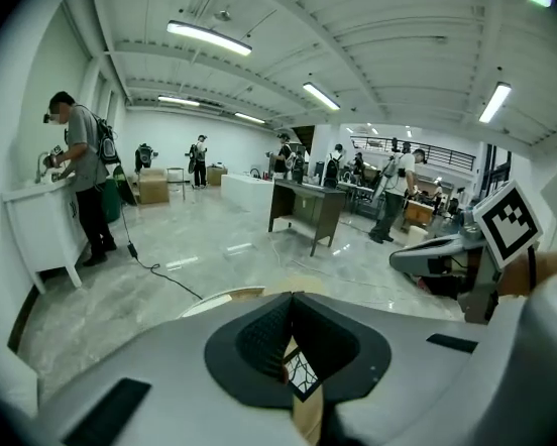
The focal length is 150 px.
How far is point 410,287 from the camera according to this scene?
1295 millimetres

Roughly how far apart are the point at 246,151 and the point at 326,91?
3954mm

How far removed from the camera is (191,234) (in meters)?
1.85

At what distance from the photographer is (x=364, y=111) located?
3244mm

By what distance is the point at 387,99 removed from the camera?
232.4cm

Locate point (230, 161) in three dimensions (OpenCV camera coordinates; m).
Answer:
(-1.923, -2.420, 5.740)

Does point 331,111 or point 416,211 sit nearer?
point 416,211

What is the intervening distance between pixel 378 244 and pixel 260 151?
5774 mm

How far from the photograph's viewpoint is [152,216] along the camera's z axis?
2193mm

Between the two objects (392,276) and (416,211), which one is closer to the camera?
(392,276)

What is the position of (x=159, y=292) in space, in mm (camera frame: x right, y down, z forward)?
(-897, 515, 944)

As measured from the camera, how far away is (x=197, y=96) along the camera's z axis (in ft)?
10.98

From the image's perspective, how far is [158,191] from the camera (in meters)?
2.77

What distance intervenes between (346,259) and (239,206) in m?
2.41

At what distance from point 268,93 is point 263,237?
3977 millimetres

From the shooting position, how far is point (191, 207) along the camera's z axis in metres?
2.85

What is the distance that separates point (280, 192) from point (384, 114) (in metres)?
3.71

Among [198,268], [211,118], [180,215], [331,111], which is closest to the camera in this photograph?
[198,268]

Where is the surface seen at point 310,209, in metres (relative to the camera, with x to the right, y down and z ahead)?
(0.451, -0.195, 2.128)

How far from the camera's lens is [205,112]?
444.3cm

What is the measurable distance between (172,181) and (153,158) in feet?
8.31

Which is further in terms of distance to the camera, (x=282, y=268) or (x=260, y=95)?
(x=260, y=95)

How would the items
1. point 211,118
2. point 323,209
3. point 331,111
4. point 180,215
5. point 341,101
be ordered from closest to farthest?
point 323,209, point 180,215, point 341,101, point 331,111, point 211,118
